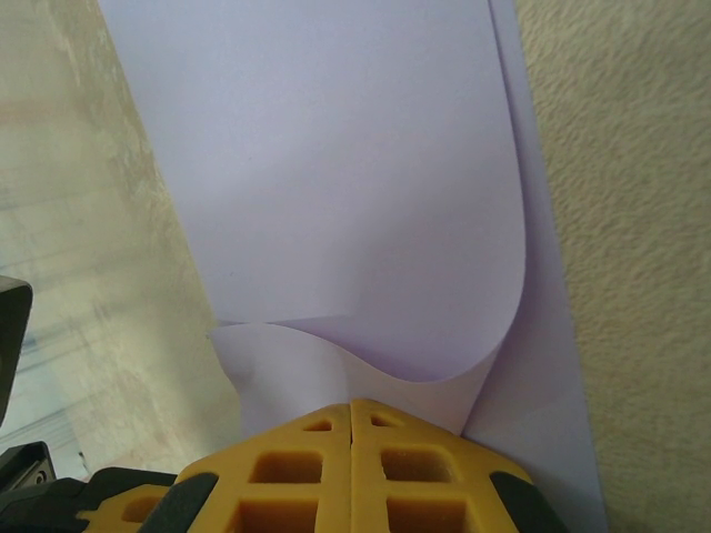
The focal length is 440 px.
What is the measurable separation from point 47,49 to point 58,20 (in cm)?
2.4

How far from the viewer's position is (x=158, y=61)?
0.107m

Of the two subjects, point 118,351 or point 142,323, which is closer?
point 142,323

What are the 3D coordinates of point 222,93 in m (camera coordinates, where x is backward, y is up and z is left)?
(-0.092, 0.036, 0.028)

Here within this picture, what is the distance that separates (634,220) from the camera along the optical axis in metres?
0.046

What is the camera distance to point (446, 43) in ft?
0.179

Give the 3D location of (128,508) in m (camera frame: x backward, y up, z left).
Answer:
(-0.114, -0.064, 0.059)

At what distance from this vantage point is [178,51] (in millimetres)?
99

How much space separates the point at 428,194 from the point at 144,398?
0.716 feet

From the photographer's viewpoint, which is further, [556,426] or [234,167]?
[234,167]

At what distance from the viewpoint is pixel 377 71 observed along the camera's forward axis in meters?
0.063

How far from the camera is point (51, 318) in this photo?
388mm

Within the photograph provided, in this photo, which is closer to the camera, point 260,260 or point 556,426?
point 556,426

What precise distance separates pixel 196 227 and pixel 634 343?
0.106 meters

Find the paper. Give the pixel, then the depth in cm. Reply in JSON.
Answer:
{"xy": [344, 167], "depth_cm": 7.4}

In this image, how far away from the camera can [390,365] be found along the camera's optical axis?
0.085m

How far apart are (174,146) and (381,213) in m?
0.071

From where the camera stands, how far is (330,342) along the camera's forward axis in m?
0.095
